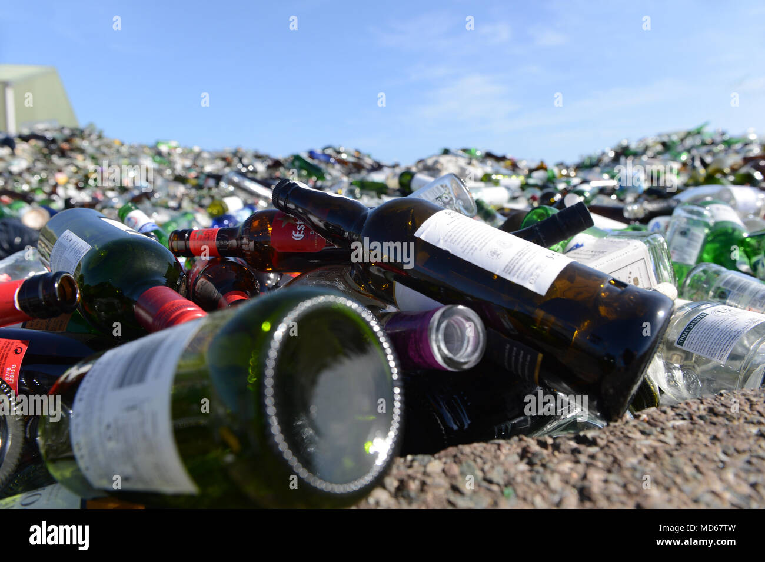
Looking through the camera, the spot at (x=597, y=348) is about 34.5 cm away.
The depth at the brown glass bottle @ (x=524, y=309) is 36.7 cm.
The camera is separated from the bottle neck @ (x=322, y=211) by 50.4 cm.
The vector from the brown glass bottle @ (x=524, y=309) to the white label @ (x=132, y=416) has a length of 22.1 cm.
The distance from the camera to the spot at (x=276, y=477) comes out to 24.1 cm.
